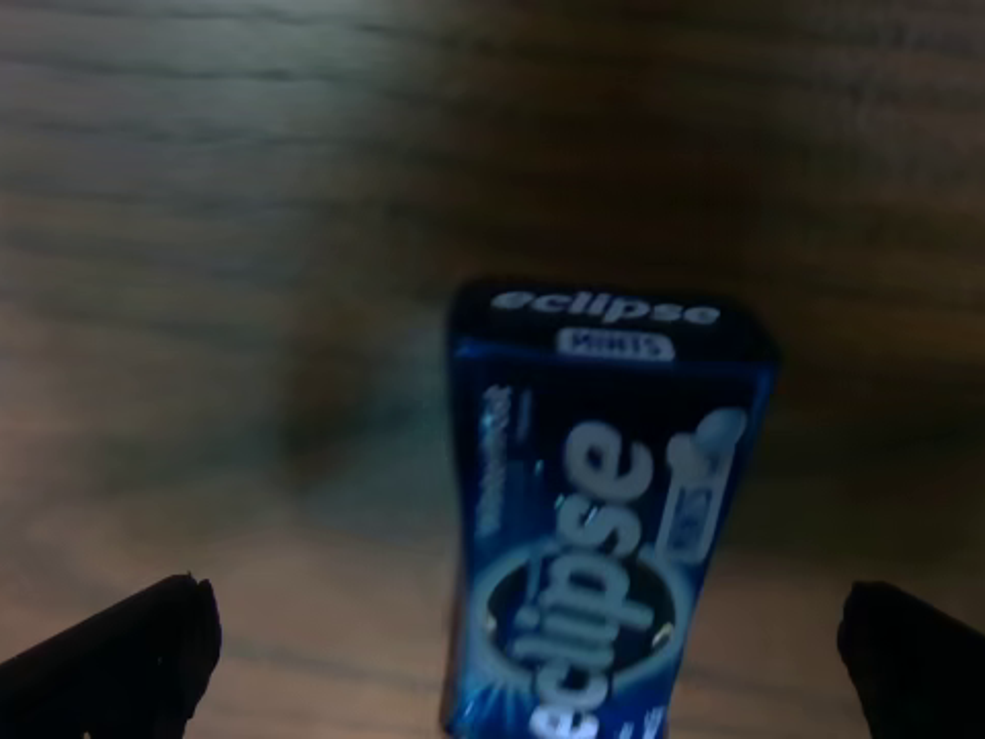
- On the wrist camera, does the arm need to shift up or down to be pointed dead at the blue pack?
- up
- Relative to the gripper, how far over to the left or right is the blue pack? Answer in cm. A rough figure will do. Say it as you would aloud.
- right one centimetre
